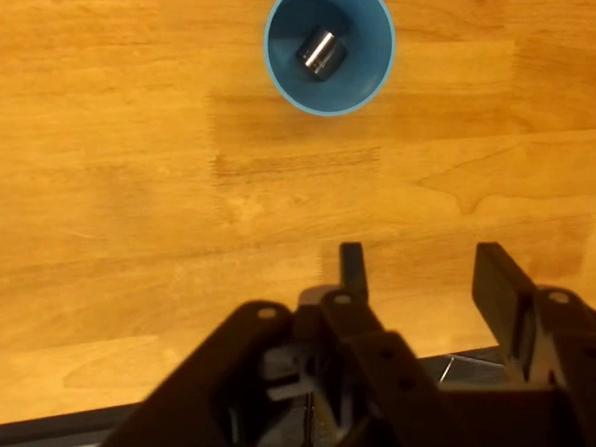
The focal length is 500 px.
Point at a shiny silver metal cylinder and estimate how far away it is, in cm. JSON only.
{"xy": [322, 52], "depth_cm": 35.5}
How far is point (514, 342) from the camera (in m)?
0.138
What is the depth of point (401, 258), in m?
0.451
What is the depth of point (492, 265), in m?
0.156
